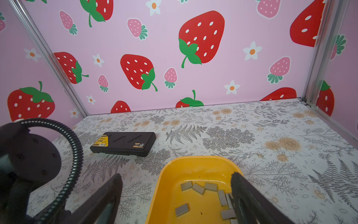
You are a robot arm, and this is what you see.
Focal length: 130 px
Is it more than 30 in from the camera to the spot at pixel 272,84? Return JSON. Answer: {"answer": false}
The yellow tray seen at 193,158 or the spot at pixel 275,34, farther from camera? Return JSON. Answer: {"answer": "spot at pixel 275,34"}
how far away is the flat black case seen at 124,143 from the camera in this shot
[inches] Return JSON. Answer: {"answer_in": 17.8}
What is the distance between the camera and the spot at pixel 174,101? [inches] Return JSON. Answer: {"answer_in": 26.2}
Of the spot at pixel 320,129 and the spot at pixel 178,111, is the latter farther from the camera? Return JSON. Answer: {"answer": true}
What depth does the camera see the spot at pixel 145,153 at? [inches] Return JSON. Answer: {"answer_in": 15.9}
